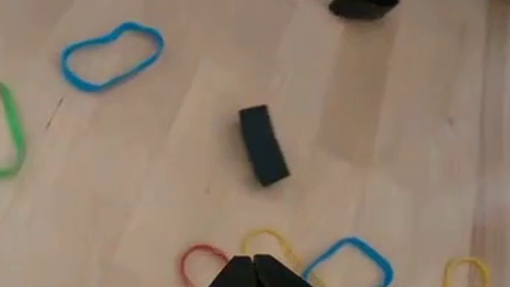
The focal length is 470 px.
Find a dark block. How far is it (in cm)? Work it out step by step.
Location: (261, 146)
Edges: (249, 108), (274, 182)
Size in the image = √((274 - 249)² + (182 - 108)²) = 78 px
Physical size ≈ 5.1 cm
Distance from the camera = focal length · physical size / size in the image = 470 · 5.1 / 78 = 30.7 cm
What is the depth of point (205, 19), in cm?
33.7
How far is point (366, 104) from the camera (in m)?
0.359
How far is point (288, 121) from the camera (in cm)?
32.8
